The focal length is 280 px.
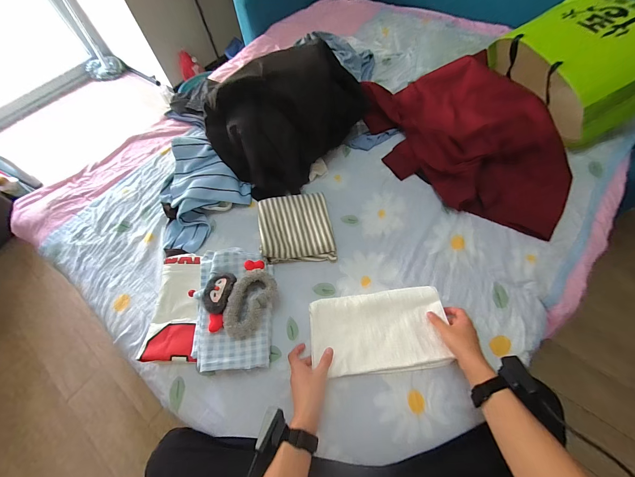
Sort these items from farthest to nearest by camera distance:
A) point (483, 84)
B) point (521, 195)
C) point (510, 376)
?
point (483, 84) → point (521, 195) → point (510, 376)

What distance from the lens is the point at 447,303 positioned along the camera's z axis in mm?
678

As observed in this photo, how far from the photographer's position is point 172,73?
1.786 metres

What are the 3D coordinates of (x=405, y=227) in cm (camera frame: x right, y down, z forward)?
(25.2, -3.1, 79.4)

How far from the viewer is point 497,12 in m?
1.373

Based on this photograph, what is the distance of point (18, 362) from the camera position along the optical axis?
1.099 meters

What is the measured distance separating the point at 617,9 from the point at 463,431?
44.94 inches

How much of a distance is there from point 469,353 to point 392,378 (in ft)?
0.555

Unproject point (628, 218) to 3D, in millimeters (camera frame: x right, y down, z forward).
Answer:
(1284, -82, 1152)

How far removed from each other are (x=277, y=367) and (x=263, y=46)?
1.353 m

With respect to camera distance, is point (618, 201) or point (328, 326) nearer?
point (328, 326)

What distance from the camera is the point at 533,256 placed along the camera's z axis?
0.705 metres

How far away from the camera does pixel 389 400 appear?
578mm

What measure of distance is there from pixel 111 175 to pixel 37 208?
23.2cm

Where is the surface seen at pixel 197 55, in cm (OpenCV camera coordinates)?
(-75.9, -115.2, 176.2)

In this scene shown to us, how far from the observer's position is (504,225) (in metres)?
0.766

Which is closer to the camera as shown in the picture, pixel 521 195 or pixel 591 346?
pixel 521 195

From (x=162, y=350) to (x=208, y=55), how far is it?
6.129 ft

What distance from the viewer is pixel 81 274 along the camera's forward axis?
78.0cm

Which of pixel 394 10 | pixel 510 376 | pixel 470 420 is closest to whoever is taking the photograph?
pixel 510 376

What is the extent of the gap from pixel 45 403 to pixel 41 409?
0.78 inches

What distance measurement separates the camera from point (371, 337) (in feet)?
2.066
